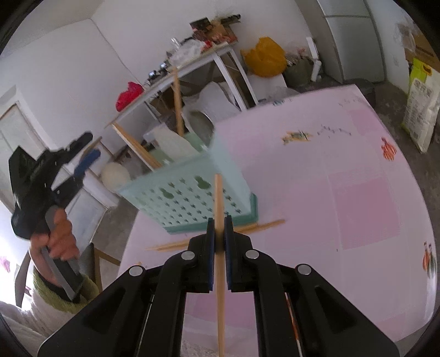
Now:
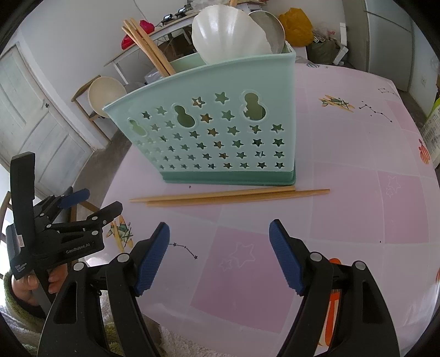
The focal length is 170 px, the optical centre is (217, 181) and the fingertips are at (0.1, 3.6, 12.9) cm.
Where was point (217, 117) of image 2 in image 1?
[185, 191]
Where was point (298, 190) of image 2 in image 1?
[259, 225]
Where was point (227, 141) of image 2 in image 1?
[197, 203]
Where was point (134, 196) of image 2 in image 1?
[148, 246]
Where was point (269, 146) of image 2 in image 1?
[224, 201]
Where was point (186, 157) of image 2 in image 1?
[177, 216]
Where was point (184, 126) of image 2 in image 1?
[168, 198]
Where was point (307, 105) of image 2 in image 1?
[270, 148]
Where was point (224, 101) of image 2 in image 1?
[184, 182]
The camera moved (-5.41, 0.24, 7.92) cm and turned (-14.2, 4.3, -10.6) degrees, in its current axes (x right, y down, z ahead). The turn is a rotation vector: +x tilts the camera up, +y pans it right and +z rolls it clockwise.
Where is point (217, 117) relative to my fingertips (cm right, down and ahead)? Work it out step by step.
Match in image 1: (185, 191)
Lens distortion: small
Without the rotation = (185, 191) rotated by (14.2, -4.3, 10.6) degrees = (173, 141)
Disparity in x = 173 - 217 = -44 px
Pixels from centre = 173 - 217 = -44 px
Depth = (focal length * move right - pixels from centre * move ahead) / disparity = (170 * (-5.41) - (-44) * 7.92) / (-44) = (-919.7 - (-348.48)) / (-44) = -571.22 / (-44) = 13.0 cm
Right of the camera ~ 0.0 cm
Down from the camera ~ -5.2 cm
From the fingertips = (right, down, depth) - fingertips = (0.0, -5.2, 13.0) - (0.1, 3.6, 12.9) = (-0.1, -8.8, 0.1) cm
Is that point where the fingertips would close? no
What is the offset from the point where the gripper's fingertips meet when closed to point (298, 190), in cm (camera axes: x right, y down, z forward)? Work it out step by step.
Match in image 1: (259, 225)
Lens distortion: too large to triangulate
Estimated depth ~ 17.5 cm
Right of the camera ~ 9.1 cm
Down from the camera ~ 1.0 cm
From the fingertips = (right, down, depth) - fingertips = (9.1, 1.0, 17.5) - (0.1, 3.6, 12.9) = (9.0, -2.6, 4.6) cm
Is that point where the fingertips would close? no
